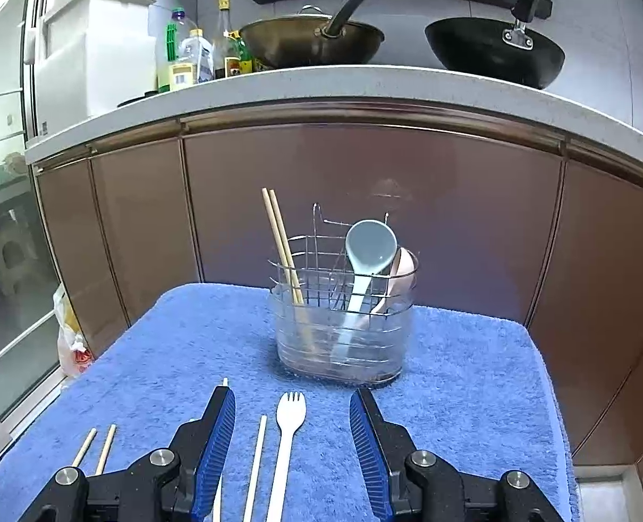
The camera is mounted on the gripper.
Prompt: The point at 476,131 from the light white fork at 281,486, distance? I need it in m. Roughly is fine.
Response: 0.44 metres.

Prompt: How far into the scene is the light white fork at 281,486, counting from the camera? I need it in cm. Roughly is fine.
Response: 21 centimetres.

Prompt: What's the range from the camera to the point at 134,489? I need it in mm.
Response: 51 millimetres.

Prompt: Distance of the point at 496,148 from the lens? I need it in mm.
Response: 361 millimetres.

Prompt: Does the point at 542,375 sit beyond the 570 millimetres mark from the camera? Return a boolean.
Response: False

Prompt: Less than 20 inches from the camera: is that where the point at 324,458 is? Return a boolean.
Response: True

